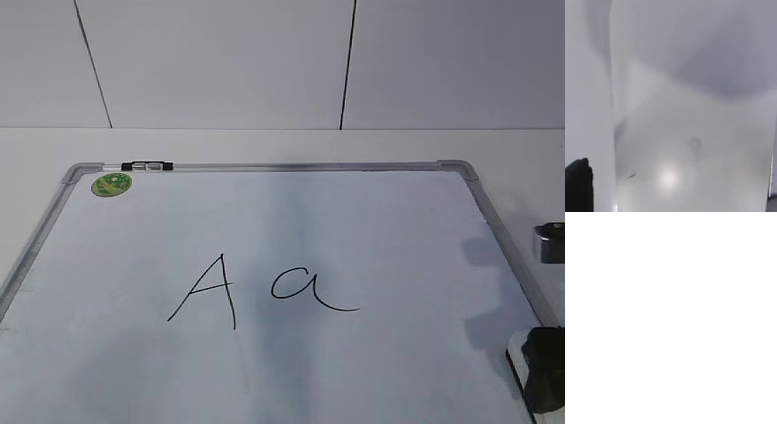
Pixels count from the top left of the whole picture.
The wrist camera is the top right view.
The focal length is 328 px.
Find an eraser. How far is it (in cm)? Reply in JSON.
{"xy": [696, 122], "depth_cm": 11.9}
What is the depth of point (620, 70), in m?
0.115
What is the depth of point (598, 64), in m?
0.152
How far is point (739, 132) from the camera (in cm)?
12.1
